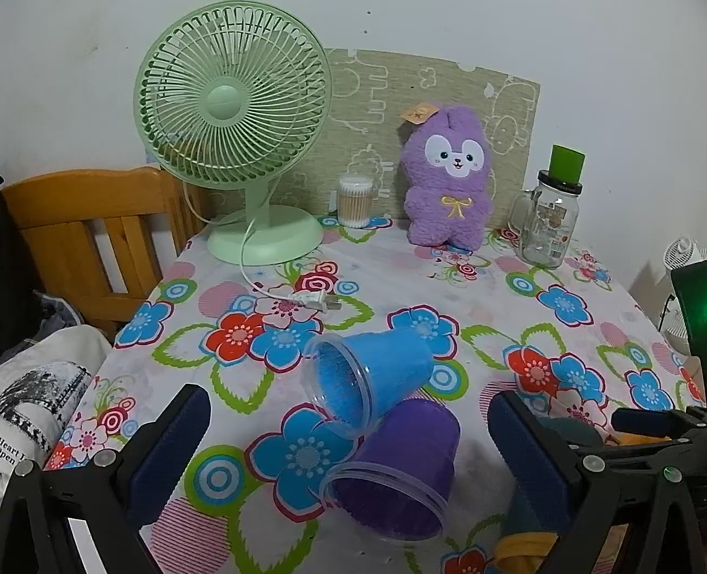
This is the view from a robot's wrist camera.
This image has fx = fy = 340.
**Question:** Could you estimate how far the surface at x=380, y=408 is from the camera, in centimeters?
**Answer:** Roughly 20.7 cm.

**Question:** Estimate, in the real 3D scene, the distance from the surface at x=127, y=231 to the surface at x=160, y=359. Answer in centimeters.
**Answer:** Somewhere around 40.1 cm.

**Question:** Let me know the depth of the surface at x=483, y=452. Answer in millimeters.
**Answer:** It's roughly 222 mm from the lens.

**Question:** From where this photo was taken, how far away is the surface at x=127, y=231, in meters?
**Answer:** I'd say 0.537 m.

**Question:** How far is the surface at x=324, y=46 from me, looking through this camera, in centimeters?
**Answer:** Somewhere near 41.7 cm.

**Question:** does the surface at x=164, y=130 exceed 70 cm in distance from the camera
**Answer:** No.

